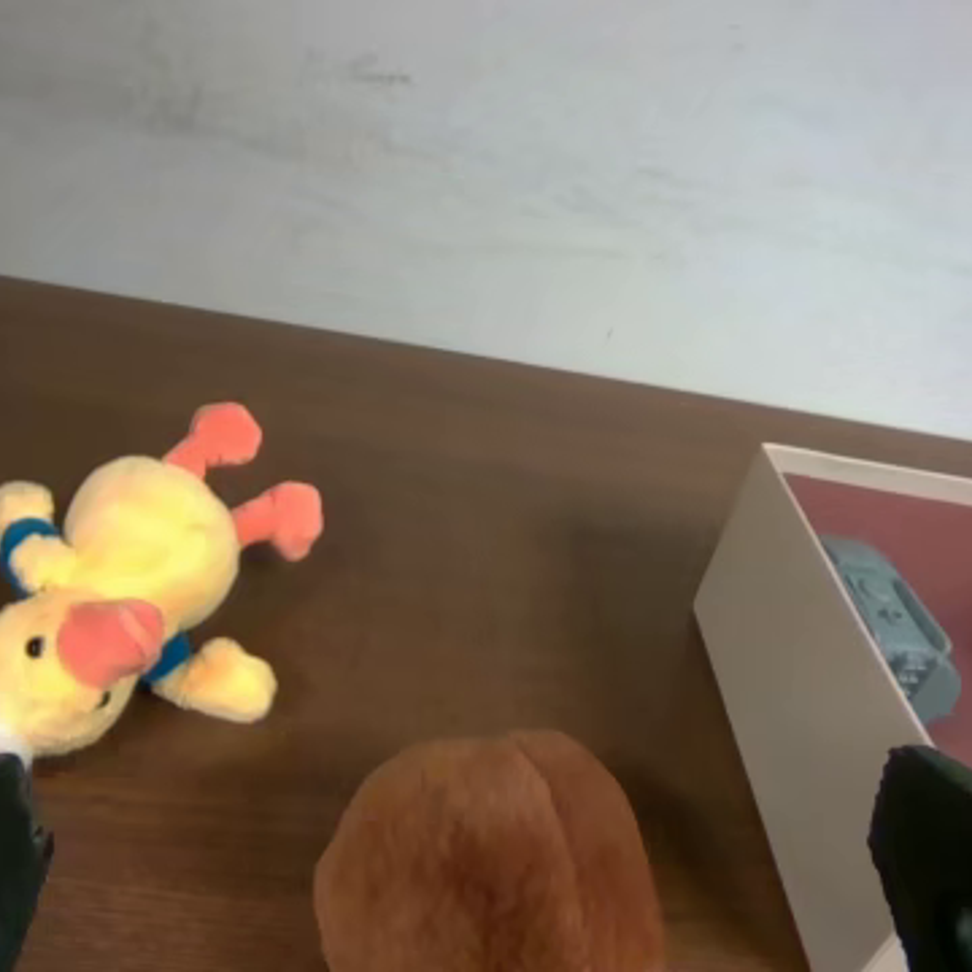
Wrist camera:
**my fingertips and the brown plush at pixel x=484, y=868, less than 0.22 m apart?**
yes

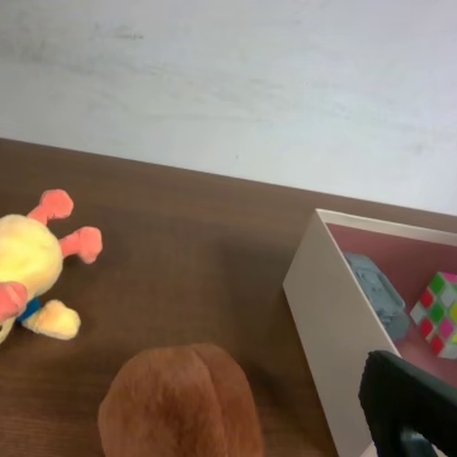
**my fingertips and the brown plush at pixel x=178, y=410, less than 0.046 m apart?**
no

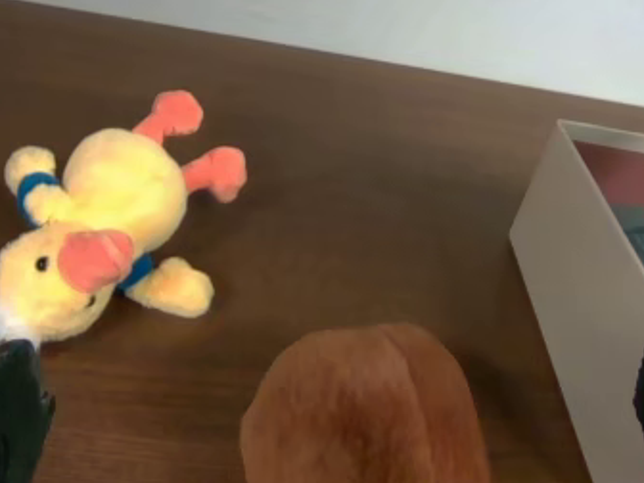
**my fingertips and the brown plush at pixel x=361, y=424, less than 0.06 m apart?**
no

